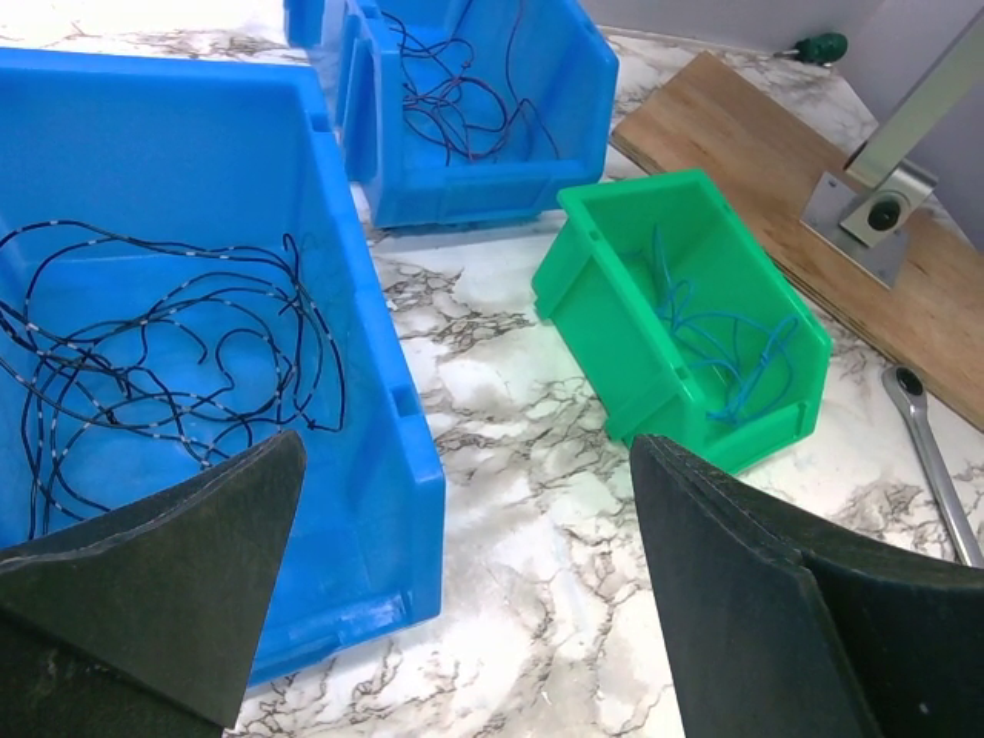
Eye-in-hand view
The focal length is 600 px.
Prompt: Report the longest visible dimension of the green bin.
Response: 7in

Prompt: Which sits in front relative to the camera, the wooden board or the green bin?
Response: the green bin

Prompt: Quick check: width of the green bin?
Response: 5in

